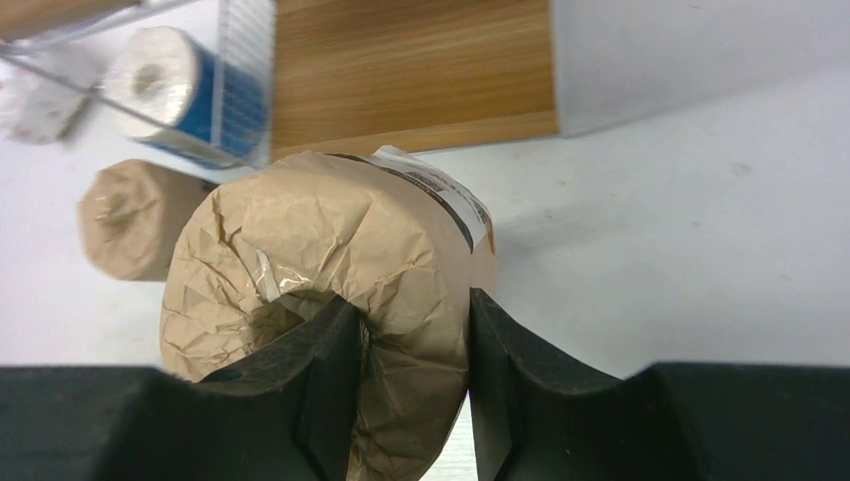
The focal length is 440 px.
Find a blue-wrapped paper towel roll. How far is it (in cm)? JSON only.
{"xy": [160, 75], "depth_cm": 39.2}
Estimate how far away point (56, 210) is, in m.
0.569
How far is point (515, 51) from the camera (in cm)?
38.3
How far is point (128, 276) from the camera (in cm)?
36.3
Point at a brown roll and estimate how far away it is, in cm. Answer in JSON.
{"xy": [136, 205], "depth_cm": 35.9}
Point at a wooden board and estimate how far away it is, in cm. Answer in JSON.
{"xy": [411, 74], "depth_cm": 41.4}
